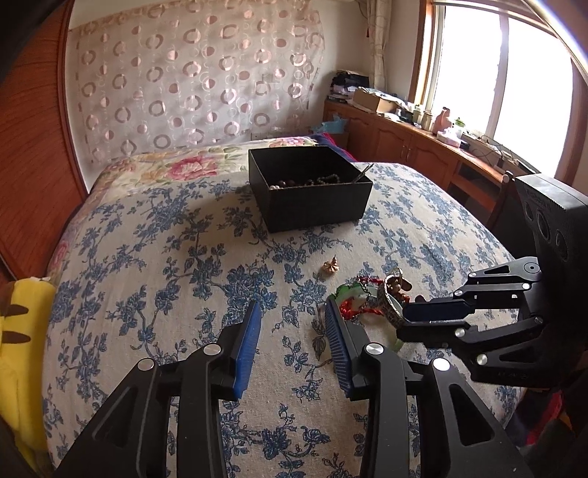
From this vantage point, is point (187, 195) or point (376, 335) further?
point (187, 195)

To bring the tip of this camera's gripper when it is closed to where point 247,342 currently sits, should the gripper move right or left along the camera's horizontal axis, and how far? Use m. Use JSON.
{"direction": "left", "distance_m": 0.019}

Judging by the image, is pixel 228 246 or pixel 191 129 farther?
pixel 191 129

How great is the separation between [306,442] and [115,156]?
2297mm

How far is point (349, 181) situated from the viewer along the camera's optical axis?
0.957 feet

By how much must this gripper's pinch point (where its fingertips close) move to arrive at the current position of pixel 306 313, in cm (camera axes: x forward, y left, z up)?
(5.5, -1.1, -1.8)

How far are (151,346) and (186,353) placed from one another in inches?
1.31

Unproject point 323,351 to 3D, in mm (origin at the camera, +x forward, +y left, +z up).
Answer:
(161, -23, -78)

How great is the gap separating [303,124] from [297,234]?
2.139 meters

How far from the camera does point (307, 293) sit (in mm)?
200

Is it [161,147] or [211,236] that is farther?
[161,147]

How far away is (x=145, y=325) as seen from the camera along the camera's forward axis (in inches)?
6.19

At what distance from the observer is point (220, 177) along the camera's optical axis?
13.55 inches

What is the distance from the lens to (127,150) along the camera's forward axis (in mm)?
1463

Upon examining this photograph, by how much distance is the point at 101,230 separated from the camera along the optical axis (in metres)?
0.237

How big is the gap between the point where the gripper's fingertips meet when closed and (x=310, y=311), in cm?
6.1

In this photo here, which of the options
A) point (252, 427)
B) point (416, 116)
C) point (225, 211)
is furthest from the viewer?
point (416, 116)

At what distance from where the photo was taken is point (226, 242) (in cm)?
23.9

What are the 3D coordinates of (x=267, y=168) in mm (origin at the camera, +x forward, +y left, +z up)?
(315, 39, 119)

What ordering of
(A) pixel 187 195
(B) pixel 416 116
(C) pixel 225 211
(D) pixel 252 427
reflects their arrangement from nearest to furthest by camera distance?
1. (D) pixel 252 427
2. (C) pixel 225 211
3. (A) pixel 187 195
4. (B) pixel 416 116

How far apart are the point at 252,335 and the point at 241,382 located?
29mm

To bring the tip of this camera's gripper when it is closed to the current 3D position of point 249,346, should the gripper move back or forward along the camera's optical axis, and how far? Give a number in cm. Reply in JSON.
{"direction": "back", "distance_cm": 4.1}

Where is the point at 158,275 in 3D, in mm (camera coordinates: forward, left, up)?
(197, 135, -25)

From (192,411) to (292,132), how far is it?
91.03 inches

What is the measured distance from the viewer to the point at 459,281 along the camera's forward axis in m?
0.221

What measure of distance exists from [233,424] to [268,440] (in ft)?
0.084

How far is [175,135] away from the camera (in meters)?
1.608
